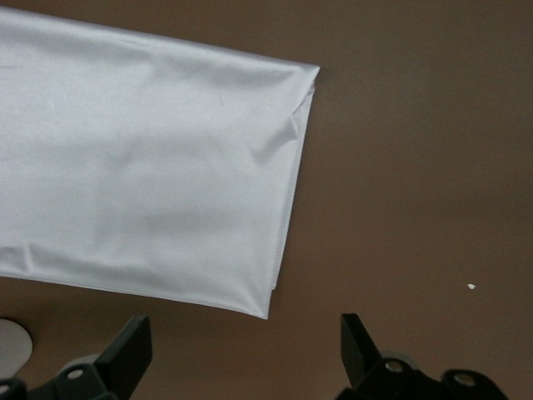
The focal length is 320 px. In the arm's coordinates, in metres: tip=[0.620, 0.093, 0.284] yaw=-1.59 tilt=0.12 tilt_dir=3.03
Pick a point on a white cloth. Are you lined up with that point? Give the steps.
White cloth: pixel (141, 167)
Spot straight below the gripper: (260, 197)
Error right in the picture ≈ -0.157 m
Error up in the picture ≈ 0.043 m
Picture right, in the arm's axes = (cos(yaw), sin(yaw)) = (cos(-1.59), sin(-1.59)) = (-0.019, -1.000)
Picture up, in the arm's axes = (-sin(yaw), cos(yaw)) = (1.000, -0.019)
Move = error right × picture right + error up × picture up = -0.157 × (-0.019, -1.000) + 0.043 × (1.000, -0.019) = (0.046, 0.156) m
New position = tip + move = (0.620, 0.093) + (0.046, 0.156) = (0.666, 0.249) m
Length of the move = √(0.046² + 0.156²) = 0.163 m
Lined up (within 0.02 m)? 0.163 ≥ 0.02, so no
